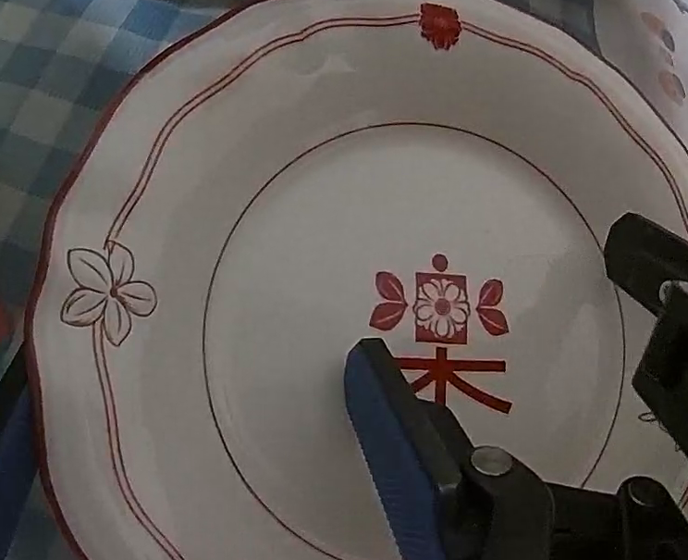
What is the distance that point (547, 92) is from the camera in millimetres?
148

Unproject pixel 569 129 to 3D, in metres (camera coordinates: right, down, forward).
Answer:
(0.066, -0.040, 0.150)

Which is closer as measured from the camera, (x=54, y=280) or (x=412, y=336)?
(x=54, y=280)

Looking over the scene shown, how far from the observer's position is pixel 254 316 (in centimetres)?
12.8

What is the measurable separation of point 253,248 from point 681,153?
4.98 inches

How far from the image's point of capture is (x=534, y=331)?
146 millimetres

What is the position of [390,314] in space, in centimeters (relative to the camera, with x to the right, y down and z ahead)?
(1.2, 0.8, 13.9)

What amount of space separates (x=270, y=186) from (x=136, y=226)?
37 millimetres

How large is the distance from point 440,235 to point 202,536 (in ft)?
0.302

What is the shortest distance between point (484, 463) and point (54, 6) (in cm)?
17.2

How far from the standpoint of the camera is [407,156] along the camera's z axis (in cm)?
14.8

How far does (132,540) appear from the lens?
0.292 ft

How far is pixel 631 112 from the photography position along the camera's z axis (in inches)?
5.73

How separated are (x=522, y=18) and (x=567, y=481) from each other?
0.123m

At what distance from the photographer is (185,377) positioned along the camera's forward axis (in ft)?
0.377

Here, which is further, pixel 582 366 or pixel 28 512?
pixel 582 366

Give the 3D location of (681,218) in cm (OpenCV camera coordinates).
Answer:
(9.9, -1.3, 14.3)

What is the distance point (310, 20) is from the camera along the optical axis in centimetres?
12.8

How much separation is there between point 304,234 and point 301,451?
51mm

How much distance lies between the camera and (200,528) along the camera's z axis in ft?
0.327

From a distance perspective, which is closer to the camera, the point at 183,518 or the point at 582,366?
the point at 183,518
